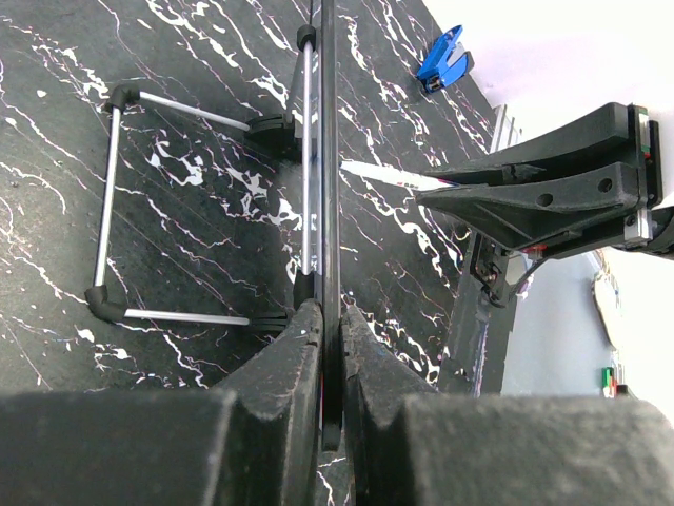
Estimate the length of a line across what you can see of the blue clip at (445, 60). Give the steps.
True size ≈ 5.8 cm
Opposite edges: (434, 44), (457, 78)
Size in pixels = sqrt((457 - 434)^2 + (78 - 44)^2) = 41 px
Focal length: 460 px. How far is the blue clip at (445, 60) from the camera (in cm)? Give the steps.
Distance from the camera = focal length * true size / size in pixels = 460 * 5.8 / 41 = 65.1 cm
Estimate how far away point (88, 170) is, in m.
0.28
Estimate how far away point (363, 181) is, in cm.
46.8
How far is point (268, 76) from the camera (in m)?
0.41
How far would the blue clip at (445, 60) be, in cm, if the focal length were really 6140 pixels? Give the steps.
Distance from the camera = focal length * true size / size in pixels = 6140 * 5.8 / 41 = 868.6 cm
